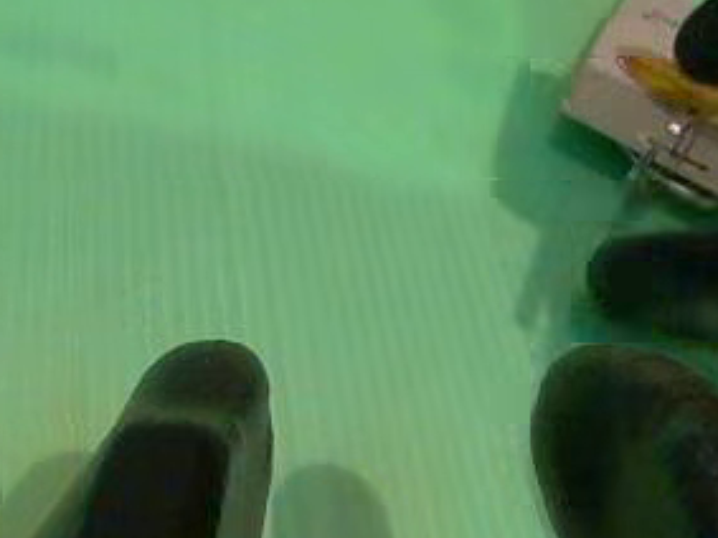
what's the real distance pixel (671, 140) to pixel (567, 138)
It comes to 20 millimetres.
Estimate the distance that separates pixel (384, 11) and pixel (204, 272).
About 84 millimetres.
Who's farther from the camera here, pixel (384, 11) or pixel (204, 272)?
The more distant is pixel (384, 11).
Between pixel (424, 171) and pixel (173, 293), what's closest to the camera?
Pixel (173, 293) sits closer.
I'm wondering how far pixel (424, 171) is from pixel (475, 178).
10 millimetres
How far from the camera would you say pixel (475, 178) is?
Depth: 195 millimetres.
